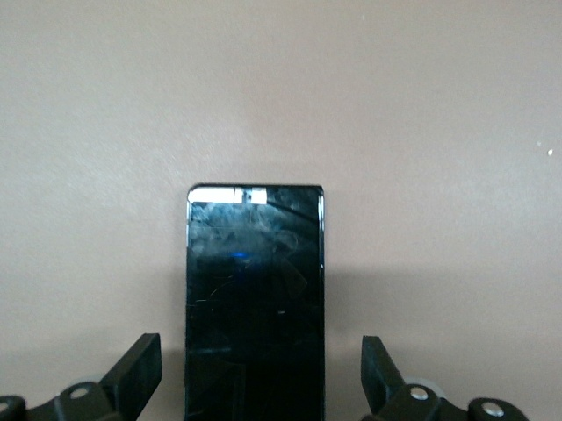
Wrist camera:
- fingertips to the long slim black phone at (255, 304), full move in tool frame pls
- Left by 0.4cm, up by 1.8cm, forward by 0.2cm
